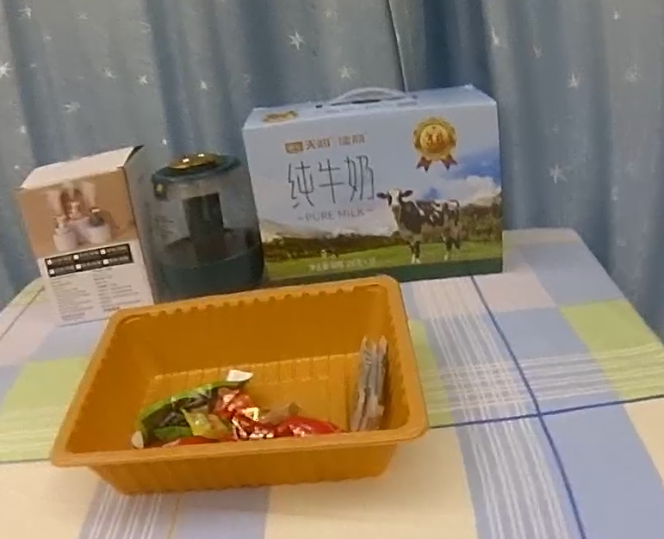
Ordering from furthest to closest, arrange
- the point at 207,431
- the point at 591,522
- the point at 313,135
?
the point at 313,135, the point at 207,431, the point at 591,522

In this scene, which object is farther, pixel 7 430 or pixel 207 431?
pixel 7 430

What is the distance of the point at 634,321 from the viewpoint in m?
0.62

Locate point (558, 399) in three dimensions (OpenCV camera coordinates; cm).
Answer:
(19.4, 10.4, 51.9)

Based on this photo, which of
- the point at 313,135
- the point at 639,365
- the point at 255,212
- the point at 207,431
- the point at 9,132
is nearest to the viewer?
the point at 207,431

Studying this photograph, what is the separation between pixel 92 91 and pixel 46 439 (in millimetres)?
699

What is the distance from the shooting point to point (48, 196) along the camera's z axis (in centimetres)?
69.9

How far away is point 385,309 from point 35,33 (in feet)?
2.84

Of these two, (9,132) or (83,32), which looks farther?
(9,132)

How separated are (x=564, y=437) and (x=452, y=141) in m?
0.35

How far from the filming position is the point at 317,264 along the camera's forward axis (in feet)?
2.43

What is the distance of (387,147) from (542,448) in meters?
0.36

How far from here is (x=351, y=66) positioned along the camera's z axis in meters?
0.82

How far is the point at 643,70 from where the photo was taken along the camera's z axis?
0.77 m

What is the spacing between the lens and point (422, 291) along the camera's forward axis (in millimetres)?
726

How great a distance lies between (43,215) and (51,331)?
0.487ft

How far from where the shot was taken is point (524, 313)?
0.66 metres

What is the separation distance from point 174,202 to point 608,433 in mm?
498

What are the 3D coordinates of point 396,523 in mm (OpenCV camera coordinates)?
(46, 172, 417)

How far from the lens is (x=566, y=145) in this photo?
0.86 metres

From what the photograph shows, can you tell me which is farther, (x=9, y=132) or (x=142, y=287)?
(x=9, y=132)

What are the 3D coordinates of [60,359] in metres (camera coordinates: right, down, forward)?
(-0.305, 0.093, 0.679)

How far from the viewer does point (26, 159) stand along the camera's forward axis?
1126 mm
